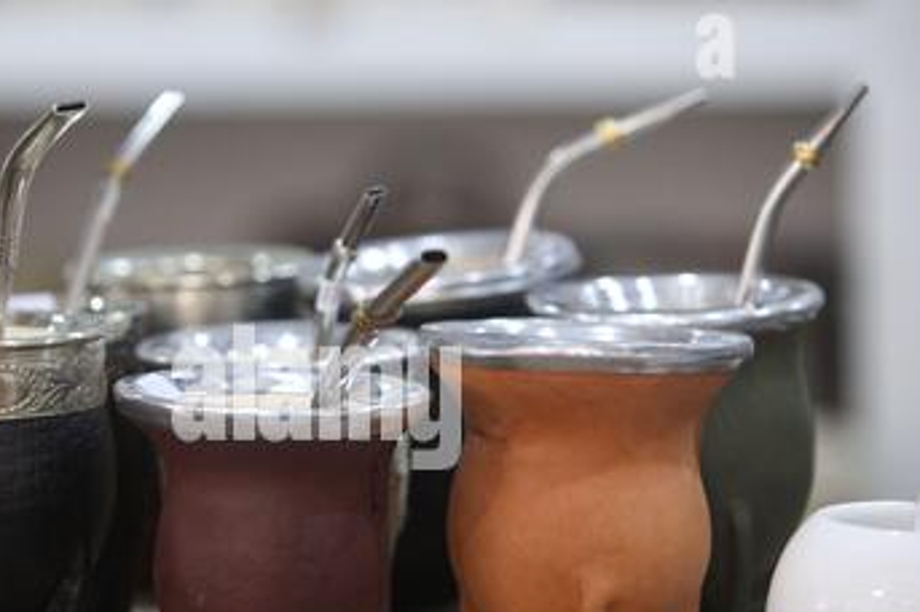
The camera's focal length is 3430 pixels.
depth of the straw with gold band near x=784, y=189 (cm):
111.0
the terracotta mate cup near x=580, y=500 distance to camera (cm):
102.9
